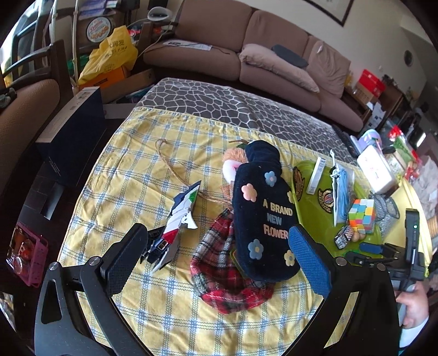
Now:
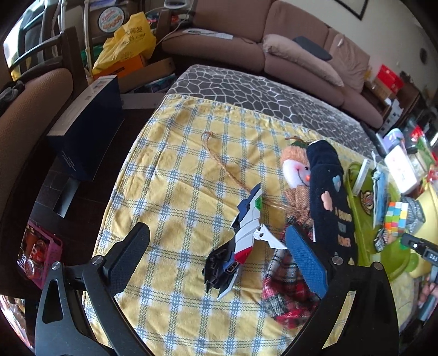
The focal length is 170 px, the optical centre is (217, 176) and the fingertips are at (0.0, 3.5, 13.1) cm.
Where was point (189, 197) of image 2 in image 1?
[139, 191]
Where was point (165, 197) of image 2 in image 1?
[121, 190]
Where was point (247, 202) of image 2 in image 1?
[182, 195]
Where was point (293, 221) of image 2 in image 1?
[226, 213]
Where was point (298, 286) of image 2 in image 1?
[230, 272]
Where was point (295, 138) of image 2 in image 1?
[241, 141]
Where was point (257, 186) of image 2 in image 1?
[197, 182]
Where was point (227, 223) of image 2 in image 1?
[167, 213]
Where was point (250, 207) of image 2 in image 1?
[183, 199]
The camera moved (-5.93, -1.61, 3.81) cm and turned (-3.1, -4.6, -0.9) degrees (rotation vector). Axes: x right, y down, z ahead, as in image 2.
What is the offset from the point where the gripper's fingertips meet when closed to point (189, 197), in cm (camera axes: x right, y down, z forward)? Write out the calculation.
Match in image 1: (139, 191)
Lens distortion: too large to triangulate
Estimated depth ≈ 18.7 cm
Right of the camera ≈ -3.2 cm
Down from the camera ≈ 2.4 cm
From the fingertips = (right, down, depth) - fingertips = (-3.2, 2.4, 18.7) - (0.0, 3.5, 13.1) = (-3.2, -1.1, 5.6) cm
Is that point where the fingertips would close? no
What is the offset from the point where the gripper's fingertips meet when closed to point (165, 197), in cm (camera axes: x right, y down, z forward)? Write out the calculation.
Match in image 1: (121, 190)
Lens distortion: too large to triangulate
Estimated depth ≈ 18.0 cm
Right of the camera ≈ -5.7 cm
Down from the camera ≈ 2.3 cm
From the fingertips = (right, down, depth) - fingertips = (-5.7, 2.3, 18.0) - (0.0, 3.5, 13.1) = (-5.7, -1.2, 4.9) cm
Is that point where the fingertips would close? no
